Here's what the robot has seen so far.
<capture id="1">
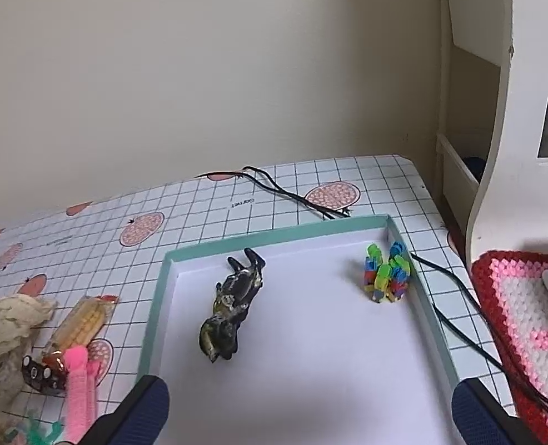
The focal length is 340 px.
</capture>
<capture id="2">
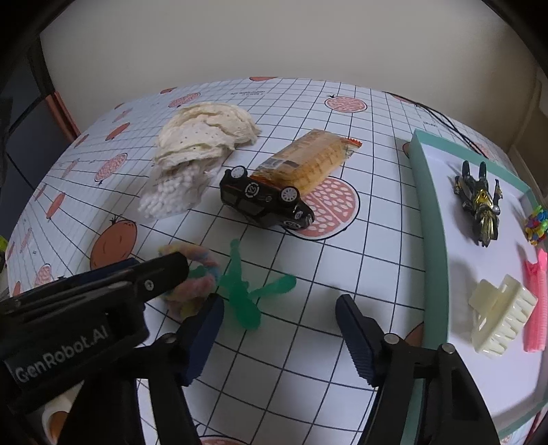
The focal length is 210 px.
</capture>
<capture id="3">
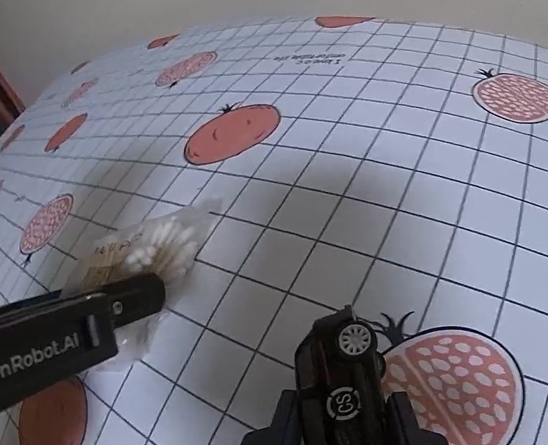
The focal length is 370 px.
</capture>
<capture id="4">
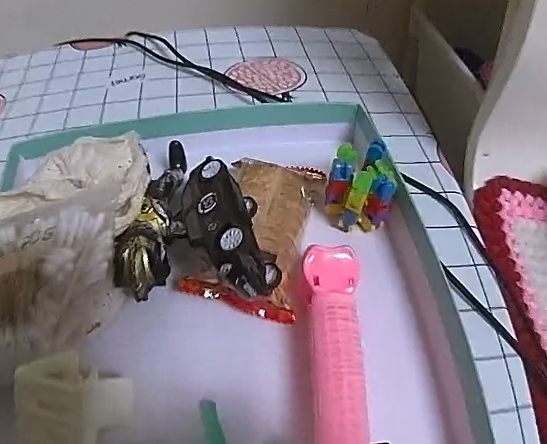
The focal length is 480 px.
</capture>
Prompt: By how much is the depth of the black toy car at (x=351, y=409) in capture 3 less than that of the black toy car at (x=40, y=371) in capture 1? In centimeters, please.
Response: 15.7 centimetres

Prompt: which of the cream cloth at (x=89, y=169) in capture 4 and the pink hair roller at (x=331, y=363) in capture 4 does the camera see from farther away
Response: the cream cloth

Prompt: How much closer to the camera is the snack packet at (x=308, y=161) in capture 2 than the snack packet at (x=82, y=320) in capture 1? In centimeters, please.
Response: 14.5 centimetres

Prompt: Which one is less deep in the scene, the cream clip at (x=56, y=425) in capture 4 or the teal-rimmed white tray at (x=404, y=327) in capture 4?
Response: the cream clip

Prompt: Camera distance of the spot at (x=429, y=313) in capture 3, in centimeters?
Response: 13.0 centimetres

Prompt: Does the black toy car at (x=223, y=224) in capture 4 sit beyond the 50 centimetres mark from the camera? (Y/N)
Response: N

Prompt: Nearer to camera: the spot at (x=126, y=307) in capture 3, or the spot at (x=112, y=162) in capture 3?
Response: the spot at (x=126, y=307) in capture 3

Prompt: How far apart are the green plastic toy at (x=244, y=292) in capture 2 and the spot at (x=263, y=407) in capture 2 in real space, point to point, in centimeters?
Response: 7.4 centimetres

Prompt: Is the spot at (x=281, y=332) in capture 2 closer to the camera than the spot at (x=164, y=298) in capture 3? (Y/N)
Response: Y

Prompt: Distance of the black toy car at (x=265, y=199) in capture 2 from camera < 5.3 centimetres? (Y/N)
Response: N

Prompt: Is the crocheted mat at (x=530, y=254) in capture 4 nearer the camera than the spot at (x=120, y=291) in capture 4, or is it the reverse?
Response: the spot at (x=120, y=291) in capture 4

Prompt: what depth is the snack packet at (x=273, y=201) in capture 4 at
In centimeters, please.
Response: 24.9 centimetres

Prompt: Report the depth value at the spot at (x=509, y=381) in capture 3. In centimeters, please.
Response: 10.3 centimetres

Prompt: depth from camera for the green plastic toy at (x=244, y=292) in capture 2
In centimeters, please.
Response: 12.9 centimetres

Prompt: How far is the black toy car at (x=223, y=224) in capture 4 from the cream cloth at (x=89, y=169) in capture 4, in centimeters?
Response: 8.9 centimetres

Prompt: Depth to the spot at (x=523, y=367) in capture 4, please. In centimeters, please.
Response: 22.1 centimetres

